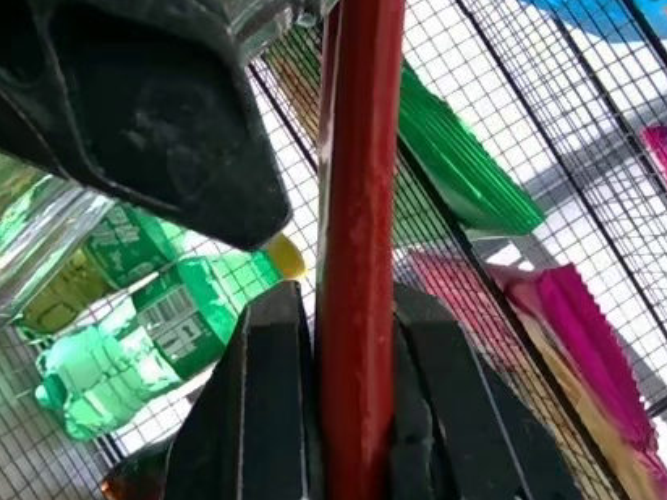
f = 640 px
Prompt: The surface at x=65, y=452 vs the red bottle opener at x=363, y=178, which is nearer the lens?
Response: The red bottle opener at x=363, y=178

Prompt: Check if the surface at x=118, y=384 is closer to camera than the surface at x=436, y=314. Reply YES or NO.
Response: NO

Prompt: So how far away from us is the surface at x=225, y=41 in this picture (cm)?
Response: Around 5.9 centimetres

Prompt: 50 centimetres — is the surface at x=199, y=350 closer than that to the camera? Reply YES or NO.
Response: YES

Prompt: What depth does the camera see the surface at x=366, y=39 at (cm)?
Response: Around 6.5 centimetres

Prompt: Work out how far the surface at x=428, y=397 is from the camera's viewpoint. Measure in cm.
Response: Around 7.1 centimetres

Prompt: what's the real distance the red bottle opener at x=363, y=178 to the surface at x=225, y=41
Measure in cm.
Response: Around 1.9 centimetres

